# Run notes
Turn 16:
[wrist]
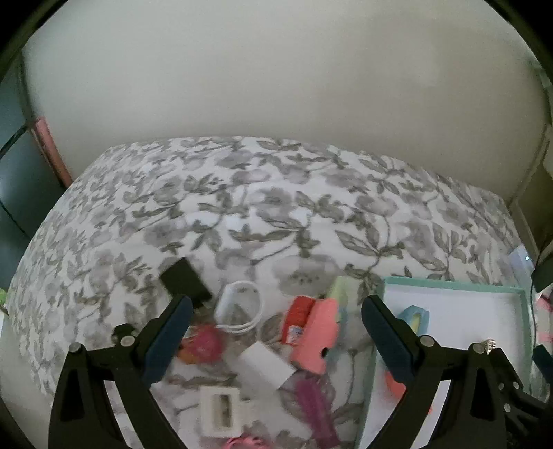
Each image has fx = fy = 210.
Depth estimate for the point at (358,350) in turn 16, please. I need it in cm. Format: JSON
{"answer_cm": 17.8}
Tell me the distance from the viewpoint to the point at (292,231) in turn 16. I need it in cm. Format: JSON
{"answer_cm": 26.9}
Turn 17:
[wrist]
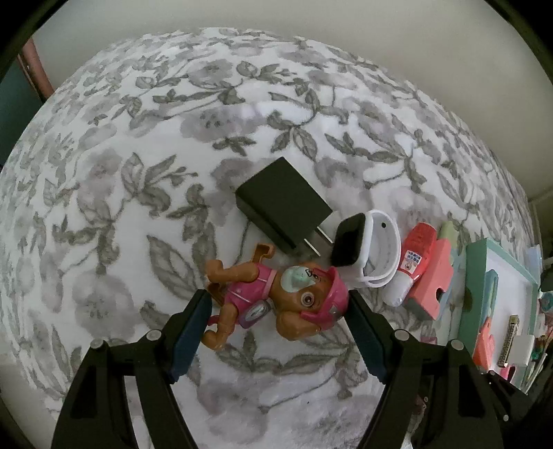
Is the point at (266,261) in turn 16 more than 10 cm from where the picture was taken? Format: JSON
{"answer": true}
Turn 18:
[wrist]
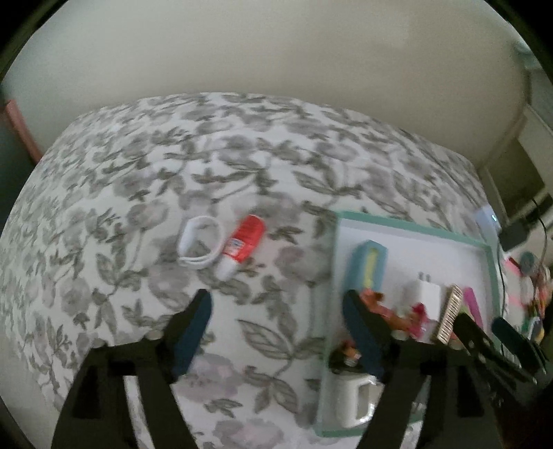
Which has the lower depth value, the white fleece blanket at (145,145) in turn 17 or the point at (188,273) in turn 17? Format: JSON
{"answer": "point at (188,273) in turn 17"}
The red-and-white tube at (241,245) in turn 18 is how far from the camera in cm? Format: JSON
{"answer_cm": 20.7}
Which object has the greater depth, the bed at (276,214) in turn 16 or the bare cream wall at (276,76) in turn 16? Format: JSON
{"answer": "bare cream wall"}
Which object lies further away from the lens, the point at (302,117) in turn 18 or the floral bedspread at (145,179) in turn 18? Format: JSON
{"answer": "point at (302,117) in turn 18"}
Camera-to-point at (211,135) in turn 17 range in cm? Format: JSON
{"answer_cm": 16.5}
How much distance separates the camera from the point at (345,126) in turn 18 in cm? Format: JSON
{"answer_cm": 33.5}
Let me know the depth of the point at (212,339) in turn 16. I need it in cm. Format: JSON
{"answer_cm": 16.8}
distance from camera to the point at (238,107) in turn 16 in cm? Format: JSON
{"answer_cm": 41.4}
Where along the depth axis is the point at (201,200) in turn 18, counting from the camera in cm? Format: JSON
{"answer_cm": 25.0}
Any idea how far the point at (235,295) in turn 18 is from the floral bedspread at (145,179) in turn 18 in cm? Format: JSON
{"answer_cm": 21.5}
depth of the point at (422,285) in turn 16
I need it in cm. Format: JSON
{"answer_cm": 19.0}
